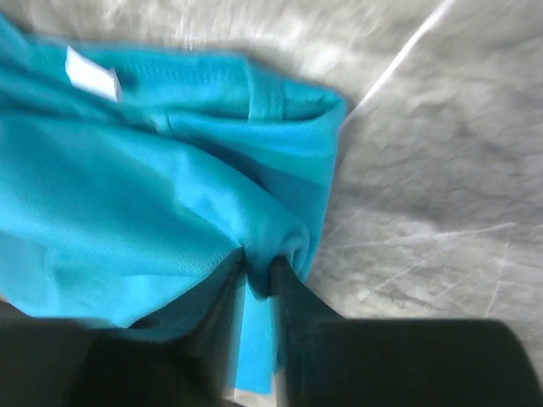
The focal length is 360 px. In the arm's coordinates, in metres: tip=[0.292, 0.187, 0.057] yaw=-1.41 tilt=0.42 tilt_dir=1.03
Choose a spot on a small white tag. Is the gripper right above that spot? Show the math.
Small white tag: pixel (89, 77)
Where the gripper would land: (256, 257)
Gap right in the picture ≈ -0.091 m
Gap up in the picture ≈ 0.058 m
Picture right, in the arm's axes = (cos(yaw), sin(yaw)) = (cos(-1.41), sin(-1.41)) = (0.160, -0.987)
Picture up, in the arm's axes = (-sin(yaw), cos(yaw)) = (0.987, 0.160)
Move = gap right × picture right + gap up × picture up = -0.091 × (0.160, -0.987) + 0.058 × (0.987, 0.160) = (0.043, 0.099) m
Target = tip + move = (0.292, 0.187) + (0.043, 0.099) = (0.335, 0.286) m
Distance to move = √(0.043² + 0.099²) = 0.108 m
Lined up (within 0.02 m)? 0.108 ≥ 0.02, so no
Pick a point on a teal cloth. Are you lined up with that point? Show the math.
Teal cloth: pixel (109, 205)
Where the gripper would land: (256, 257)
Gap right in the picture ≈ -0.063 m
Gap up in the picture ≈ 0.017 m
Picture right, in the arm's axes = (cos(yaw), sin(yaw)) = (cos(-1.41), sin(-1.41)) = (0.160, -0.987)
Picture up, in the arm's axes = (-sin(yaw), cos(yaw)) = (0.987, 0.160)
Move = gap right × picture right + gap up × picture up = -0.063 × (0.160, -0.987) + 0.017 × (0.987, 0.160) = (0.007, 0.065) m
Target = tip + move = (0.292, 0.187) + (0.007, 0.065) = (0.299, 0.252) m
Distance to move = √(0.007² + 0.065²) = 0.065 m
Lined up (within 0.02 m)? 0.065 ≥ 0.02, so no
